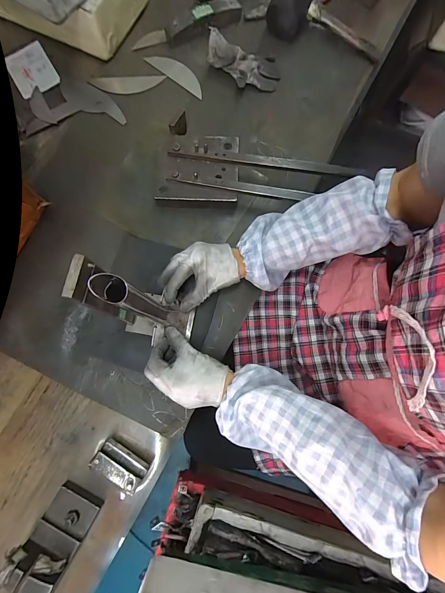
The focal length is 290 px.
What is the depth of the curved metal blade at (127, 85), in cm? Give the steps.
Edge pixels: (89, 82), (165, 79)
True size ~ 14.9 cm
Size in pixels = sqrt((165 - 89)**2 + (82 - 79)**2) = 76 px
Depth = focal length * true size / size in pixels = 290 * 14.9 / 76 = 56.9 cm
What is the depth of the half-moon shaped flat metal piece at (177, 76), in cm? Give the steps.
Edge pixels: (144, 57), (202, 97)
True size ~ 13.7 cm
Size in pixels = sqrt((202 - 144)**2 + (97 - 57)**2) = 70 px
Depth = focal length * true size / size in pixels = 290 * 13.7 / 70 = 56.8 cm
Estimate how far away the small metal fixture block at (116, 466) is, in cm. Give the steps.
Edge pixels: (97, 450), (141, 482)
True size ~ 7.5 cm
Size in pixels = sqrt((141 - 97)**2 + (482 - 450)**2) = 54 px
Depth = focal length * true size / size in pixels = 290 * 7.5 / 54 = 40.3 cm
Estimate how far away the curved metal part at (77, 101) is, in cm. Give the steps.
Edge pixels: (29, 104), (118, 106)
True size ~ 17.2 cm
Size in pixels = sqrt((118 - 29)**2 + (106 - 104)**2) = 89 px
Depth = focal length * true size / size in pixels = 290 * 17.2 / 89 = 56.0 cm
